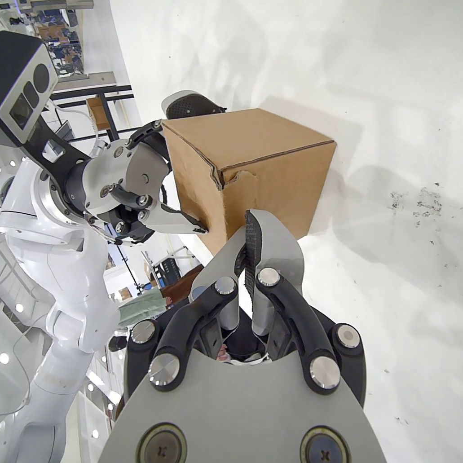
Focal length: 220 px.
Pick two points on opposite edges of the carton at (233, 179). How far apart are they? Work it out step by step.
Physical size ≈ 11.1 cm
Edge pixels: (177, 190), (331, 161)
Apparent size = √((331 - 177)² + (190 - 161)²) = 157 px
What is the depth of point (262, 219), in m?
0.103
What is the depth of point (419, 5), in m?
0.073
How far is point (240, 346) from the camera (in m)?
1.027
